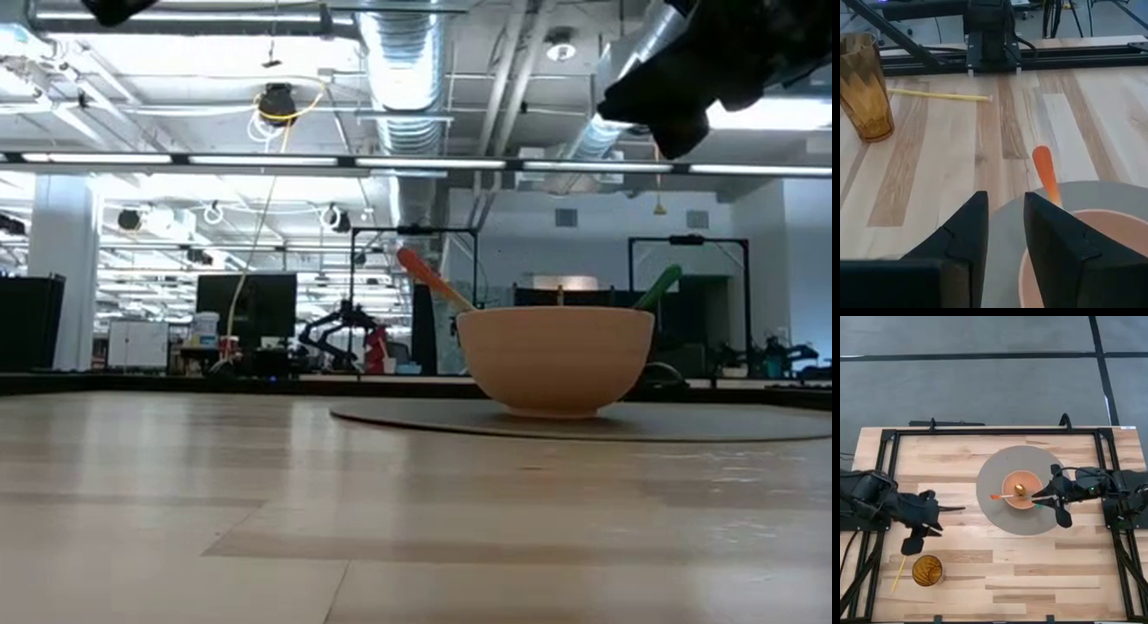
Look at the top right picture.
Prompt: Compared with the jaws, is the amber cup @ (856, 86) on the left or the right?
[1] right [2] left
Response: 2

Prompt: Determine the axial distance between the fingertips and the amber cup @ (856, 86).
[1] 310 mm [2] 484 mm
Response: 1

